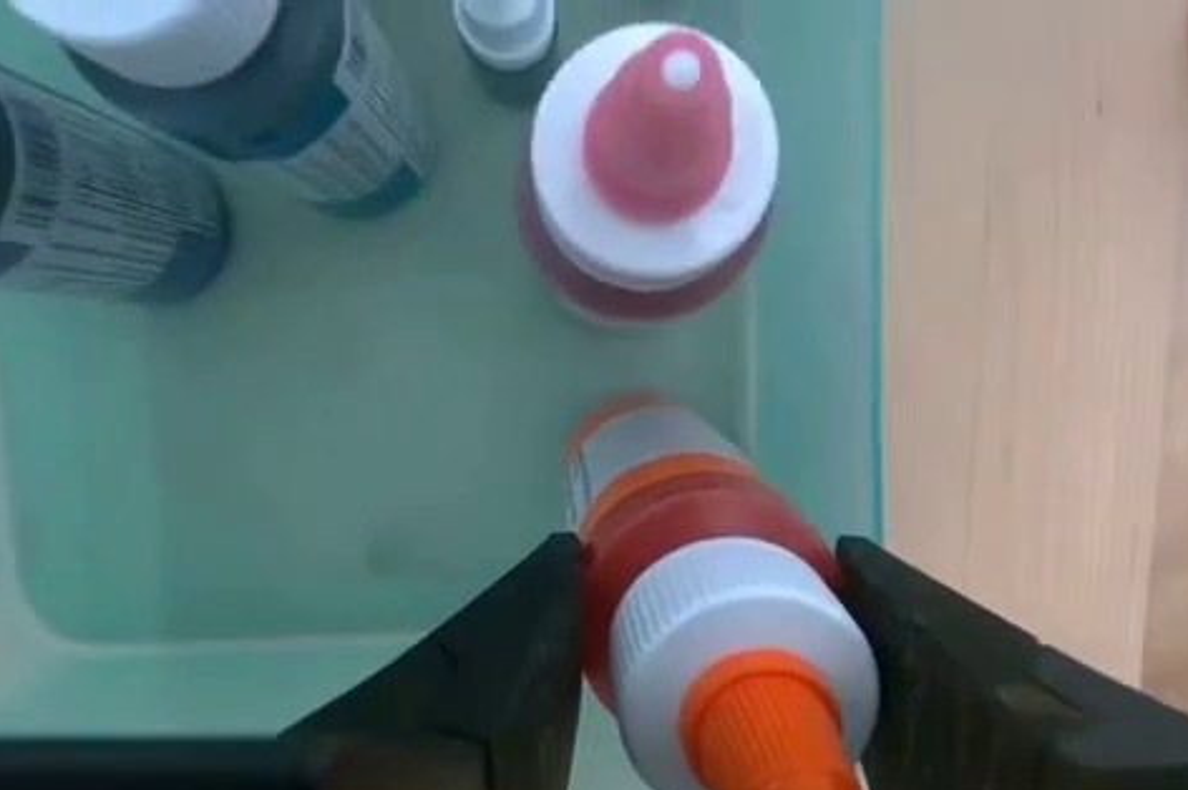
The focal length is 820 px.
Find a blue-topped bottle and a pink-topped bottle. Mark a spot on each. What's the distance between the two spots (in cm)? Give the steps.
Blue-topped bottle: at (268, 79), depth ≈ 10.2 cm
Pink-topped bottle: at (653, 149), depth ≈ 8.6 cm
Difference across the image ≈ 5.0 cm
Depth difference = 10.2 − 8.6 = 1.6 cm
Total distance = √(difference across the image² + depth difference²) = √(5.0² + 1.6²) = 5.2 cm
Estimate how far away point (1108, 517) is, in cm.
20.0
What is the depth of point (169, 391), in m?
0.184
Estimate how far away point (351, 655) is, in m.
0.193
